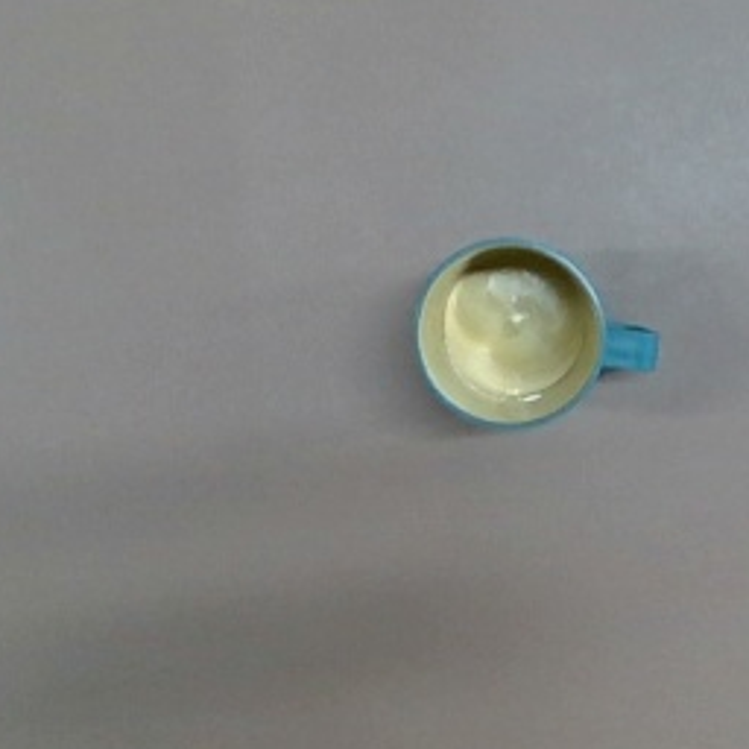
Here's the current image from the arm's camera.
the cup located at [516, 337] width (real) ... 9.1 centimeters
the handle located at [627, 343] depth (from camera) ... 55.1 centimeters
